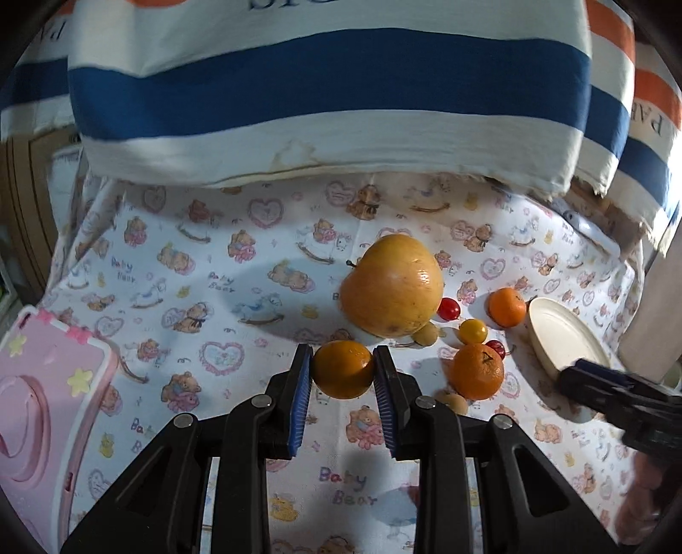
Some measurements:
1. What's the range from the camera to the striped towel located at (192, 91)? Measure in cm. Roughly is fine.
12
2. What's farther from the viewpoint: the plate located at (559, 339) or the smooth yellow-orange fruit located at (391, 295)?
plate
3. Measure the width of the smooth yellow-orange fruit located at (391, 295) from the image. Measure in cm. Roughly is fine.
7
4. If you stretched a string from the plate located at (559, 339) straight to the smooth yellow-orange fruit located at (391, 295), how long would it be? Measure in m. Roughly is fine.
0.30
